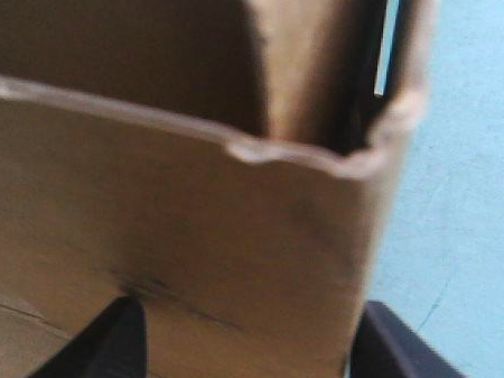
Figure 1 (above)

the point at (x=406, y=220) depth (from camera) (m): 0.258
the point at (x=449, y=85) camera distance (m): 0.298
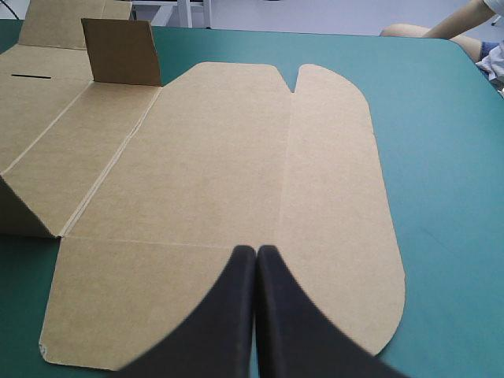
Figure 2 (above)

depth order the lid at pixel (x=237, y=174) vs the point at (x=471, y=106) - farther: point at (x=471, y=106)
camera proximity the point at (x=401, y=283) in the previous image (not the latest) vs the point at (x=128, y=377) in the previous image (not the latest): point at (x=128, y=377) in the previous image (not the latest)
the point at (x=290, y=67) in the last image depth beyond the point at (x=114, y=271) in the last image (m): 0.304
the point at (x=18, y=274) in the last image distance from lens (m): 0.301
